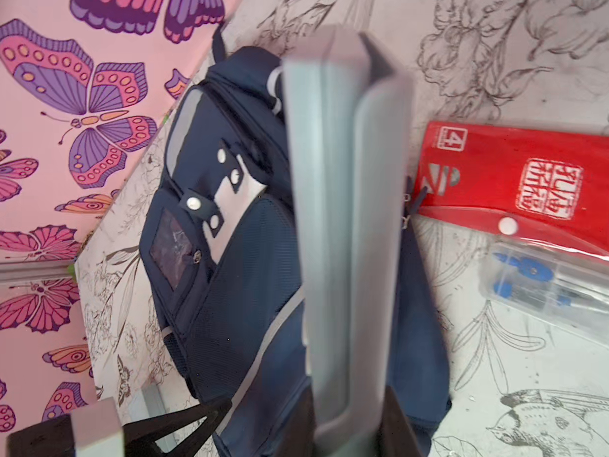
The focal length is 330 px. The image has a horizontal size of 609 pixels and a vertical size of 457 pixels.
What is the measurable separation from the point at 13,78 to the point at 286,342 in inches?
20.24

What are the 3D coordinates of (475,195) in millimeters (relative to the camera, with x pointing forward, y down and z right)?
(251, -25, 138)

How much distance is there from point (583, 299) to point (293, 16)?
0.394m

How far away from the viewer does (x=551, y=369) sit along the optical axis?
8.88 inches

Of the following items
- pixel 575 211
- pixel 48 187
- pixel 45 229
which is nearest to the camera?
pixel 575 211

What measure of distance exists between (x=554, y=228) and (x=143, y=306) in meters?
0.636

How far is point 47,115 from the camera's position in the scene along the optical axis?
56.0cm

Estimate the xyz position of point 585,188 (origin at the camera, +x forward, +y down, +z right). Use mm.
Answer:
(204, -25, 192)

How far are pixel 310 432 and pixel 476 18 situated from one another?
0.307 metres

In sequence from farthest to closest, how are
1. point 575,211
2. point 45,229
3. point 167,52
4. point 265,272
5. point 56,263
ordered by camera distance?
point 56,263 > point 45,229 > point 167,52 > point 265,272 > point 575,211

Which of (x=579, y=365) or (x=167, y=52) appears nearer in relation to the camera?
(x=579, y=365)

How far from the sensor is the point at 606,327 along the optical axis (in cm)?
19.5

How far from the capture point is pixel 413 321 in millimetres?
258

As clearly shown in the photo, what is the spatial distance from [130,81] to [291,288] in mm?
459

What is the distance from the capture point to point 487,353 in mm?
255

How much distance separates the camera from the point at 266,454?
0.307 metres

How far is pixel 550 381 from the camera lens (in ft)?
0.740

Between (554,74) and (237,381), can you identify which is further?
(237,381)

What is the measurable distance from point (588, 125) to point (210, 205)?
34.8 centimetres

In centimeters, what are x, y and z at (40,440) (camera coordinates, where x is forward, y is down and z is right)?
(20.1, 10.5, -13.8)

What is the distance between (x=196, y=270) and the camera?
418mm

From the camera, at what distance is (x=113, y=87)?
552mm

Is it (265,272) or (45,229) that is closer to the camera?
(265,272)
